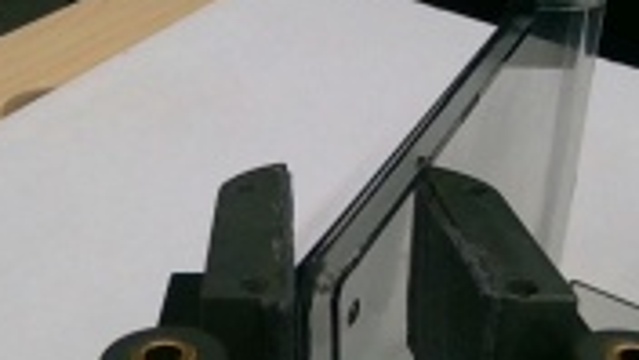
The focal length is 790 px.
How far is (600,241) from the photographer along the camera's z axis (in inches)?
14.69

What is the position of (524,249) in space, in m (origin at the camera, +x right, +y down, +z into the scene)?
(0.022, 0.007, 0.085)

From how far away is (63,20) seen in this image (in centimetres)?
53.4

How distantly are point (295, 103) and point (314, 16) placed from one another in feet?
0.375

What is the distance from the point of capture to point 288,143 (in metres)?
0.408

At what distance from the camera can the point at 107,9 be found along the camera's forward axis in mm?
556

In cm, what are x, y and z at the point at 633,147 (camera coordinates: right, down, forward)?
(17.4, -1.8, 44.6)

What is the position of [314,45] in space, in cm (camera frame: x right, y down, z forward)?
(-0.4, -8.5, 50.0)

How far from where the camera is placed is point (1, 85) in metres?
0.459

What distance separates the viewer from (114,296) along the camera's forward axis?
30.4cm

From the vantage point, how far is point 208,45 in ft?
1.585

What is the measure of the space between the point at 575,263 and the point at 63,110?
0.861ft

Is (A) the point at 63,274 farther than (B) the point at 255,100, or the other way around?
(B) the point at 255,100

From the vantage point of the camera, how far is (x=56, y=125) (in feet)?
1.292

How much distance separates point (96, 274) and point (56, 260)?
0.061ft

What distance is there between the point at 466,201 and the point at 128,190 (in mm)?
282

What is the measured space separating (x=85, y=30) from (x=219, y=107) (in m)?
0.154

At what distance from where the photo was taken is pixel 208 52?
0.475 m

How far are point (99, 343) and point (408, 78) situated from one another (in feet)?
0.875
